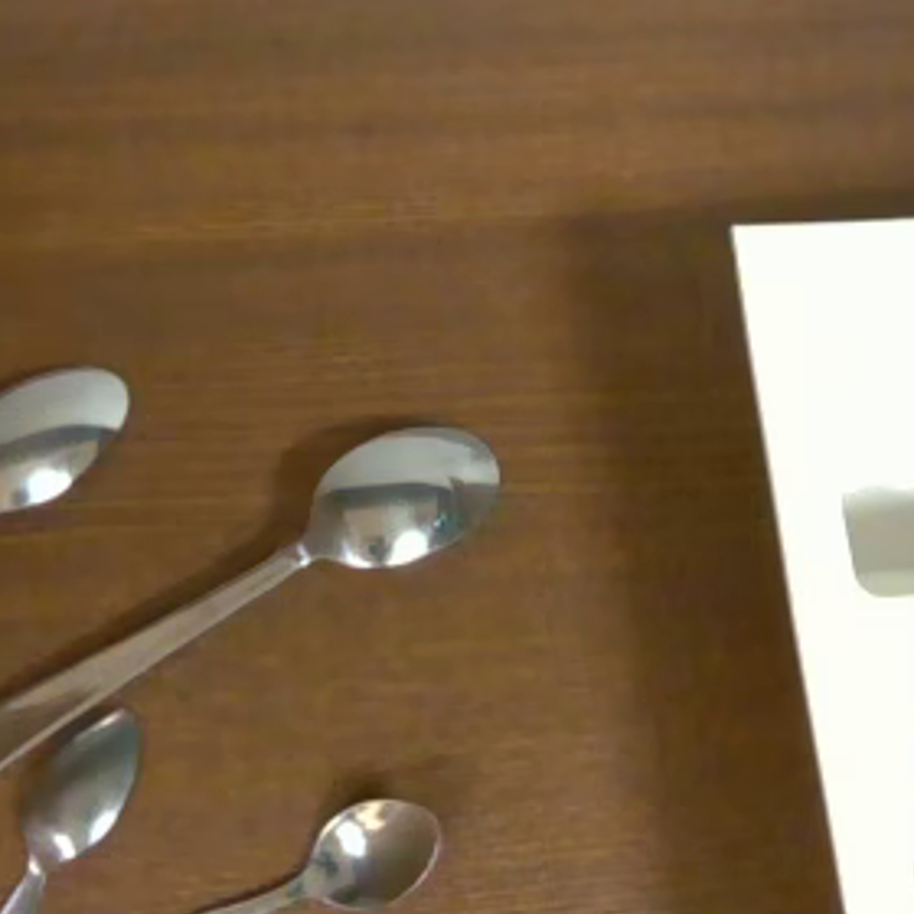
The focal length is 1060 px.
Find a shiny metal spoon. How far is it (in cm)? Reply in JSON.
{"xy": [93, 772], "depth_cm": 30.7}
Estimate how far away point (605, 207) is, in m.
0.386
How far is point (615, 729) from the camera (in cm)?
31.4
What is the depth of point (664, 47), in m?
0.414
